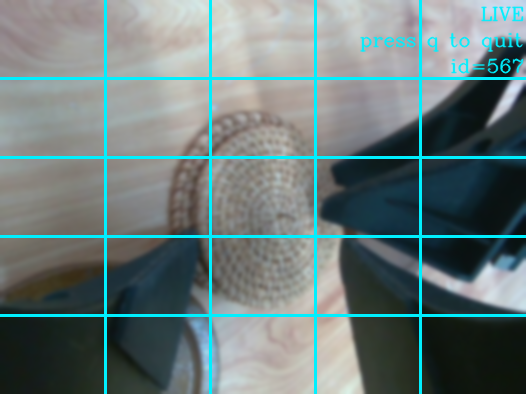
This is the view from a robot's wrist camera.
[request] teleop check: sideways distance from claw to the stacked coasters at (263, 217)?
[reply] 0.2 centimeters left
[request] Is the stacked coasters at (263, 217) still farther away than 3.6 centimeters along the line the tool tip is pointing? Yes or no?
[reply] No
